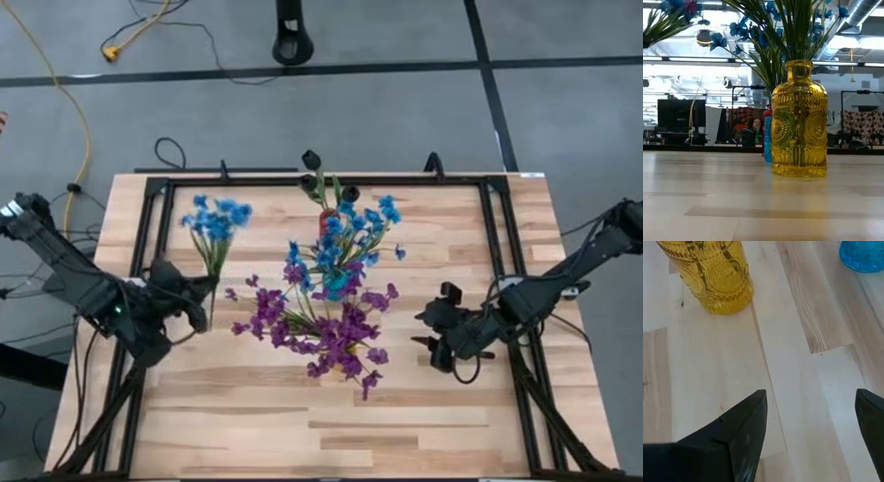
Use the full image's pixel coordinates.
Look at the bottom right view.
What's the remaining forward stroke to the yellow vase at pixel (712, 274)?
about 11.0 centimetres
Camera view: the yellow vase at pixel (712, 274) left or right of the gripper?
left
